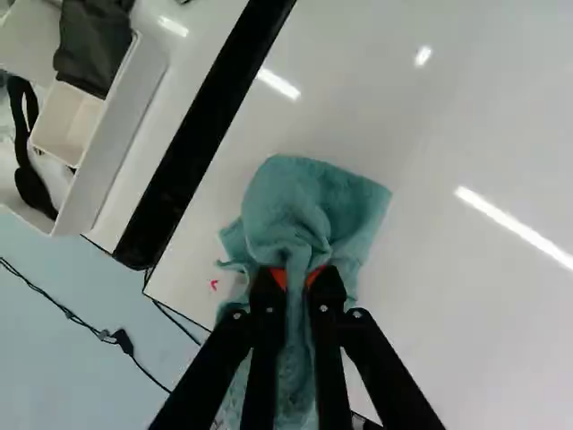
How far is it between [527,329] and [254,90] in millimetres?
358

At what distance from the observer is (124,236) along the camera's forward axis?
27.4 centimetres

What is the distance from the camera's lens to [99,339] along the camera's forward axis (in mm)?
1024

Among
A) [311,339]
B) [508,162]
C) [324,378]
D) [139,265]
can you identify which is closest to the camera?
[324,378]

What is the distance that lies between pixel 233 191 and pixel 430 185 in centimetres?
19.0

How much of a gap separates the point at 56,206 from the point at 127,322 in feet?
3.406

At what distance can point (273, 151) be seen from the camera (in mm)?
207

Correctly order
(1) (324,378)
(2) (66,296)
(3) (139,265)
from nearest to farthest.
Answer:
(1) (324,378), (3) (139,265), (2) (66,296)

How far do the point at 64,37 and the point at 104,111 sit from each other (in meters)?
0.081

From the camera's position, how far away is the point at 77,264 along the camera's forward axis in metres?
1.012

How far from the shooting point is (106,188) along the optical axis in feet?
0.866

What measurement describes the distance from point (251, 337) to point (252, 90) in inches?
8.30

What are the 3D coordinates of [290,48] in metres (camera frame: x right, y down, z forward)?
(-0.003, -0.166, 0.203)

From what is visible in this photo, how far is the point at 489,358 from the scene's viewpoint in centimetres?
20.8

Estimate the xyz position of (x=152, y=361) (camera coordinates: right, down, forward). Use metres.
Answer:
(-0.696, 0.684, 1.036)

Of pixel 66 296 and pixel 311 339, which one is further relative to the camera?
pixel 66 296

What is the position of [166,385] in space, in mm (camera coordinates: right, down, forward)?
(-635, 810, 1041)

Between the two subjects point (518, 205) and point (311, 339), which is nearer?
point (311, 339)

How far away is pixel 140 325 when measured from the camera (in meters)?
1.027

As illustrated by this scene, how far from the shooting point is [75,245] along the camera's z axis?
1009 mm

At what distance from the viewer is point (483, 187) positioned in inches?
7.88

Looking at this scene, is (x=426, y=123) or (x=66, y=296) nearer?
(x=426, y=123)

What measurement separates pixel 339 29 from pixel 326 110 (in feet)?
0.256
